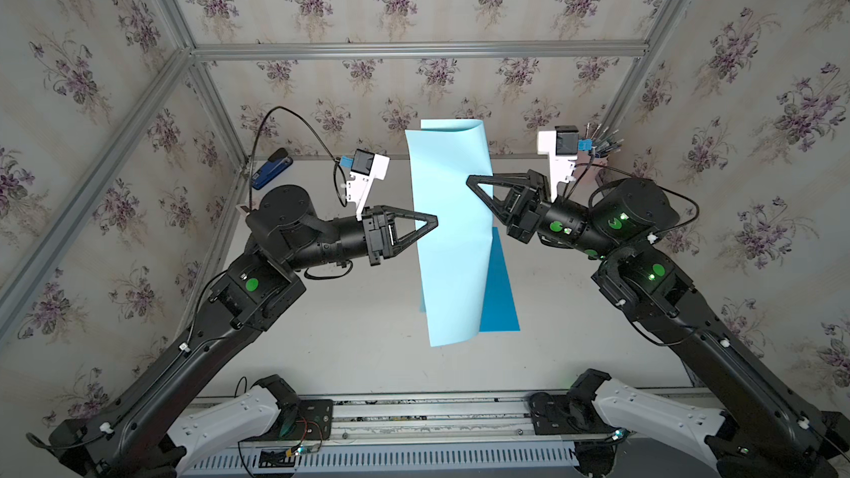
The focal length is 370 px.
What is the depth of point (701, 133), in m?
0.842
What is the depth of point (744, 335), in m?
0.740
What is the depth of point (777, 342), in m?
0.686
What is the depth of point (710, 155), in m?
0.819
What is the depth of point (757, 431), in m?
0.400
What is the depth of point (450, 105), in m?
1.131
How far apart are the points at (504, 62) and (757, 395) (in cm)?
87.6
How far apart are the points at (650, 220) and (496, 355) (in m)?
0.566
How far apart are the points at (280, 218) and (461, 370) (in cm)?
60.8
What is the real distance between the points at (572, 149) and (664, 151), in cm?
74.2
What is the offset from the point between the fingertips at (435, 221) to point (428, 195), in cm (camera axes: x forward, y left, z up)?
-0.7, 1.1, 3.6
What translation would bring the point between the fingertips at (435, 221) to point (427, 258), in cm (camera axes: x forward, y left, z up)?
-0.2, 1.2, -5.0
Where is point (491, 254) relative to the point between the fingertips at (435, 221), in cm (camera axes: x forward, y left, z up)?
1.1, -7.9, -4.6
